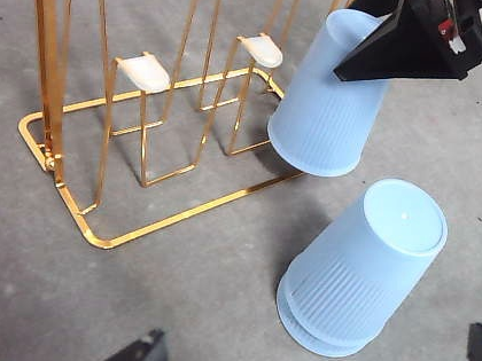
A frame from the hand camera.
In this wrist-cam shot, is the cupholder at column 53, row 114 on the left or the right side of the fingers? left
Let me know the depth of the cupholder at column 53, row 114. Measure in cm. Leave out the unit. 34.8
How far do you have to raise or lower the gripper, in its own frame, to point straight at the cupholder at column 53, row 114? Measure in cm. 1.4 up
